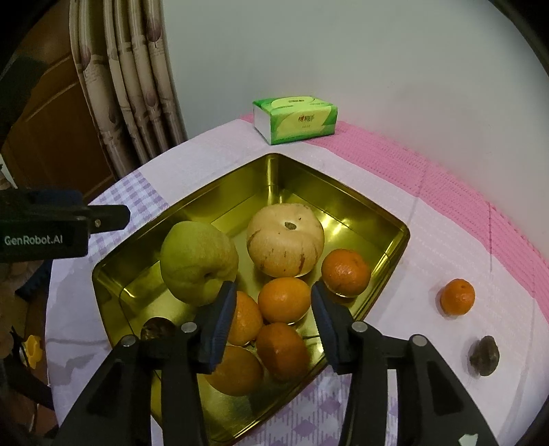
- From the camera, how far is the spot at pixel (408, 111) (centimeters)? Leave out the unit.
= 28
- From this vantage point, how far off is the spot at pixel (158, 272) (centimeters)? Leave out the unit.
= 19
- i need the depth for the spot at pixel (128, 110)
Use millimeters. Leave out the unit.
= 667
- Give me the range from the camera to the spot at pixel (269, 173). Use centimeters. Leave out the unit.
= 24
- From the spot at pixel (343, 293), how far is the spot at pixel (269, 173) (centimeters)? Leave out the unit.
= 16
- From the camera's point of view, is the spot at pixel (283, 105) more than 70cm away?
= No
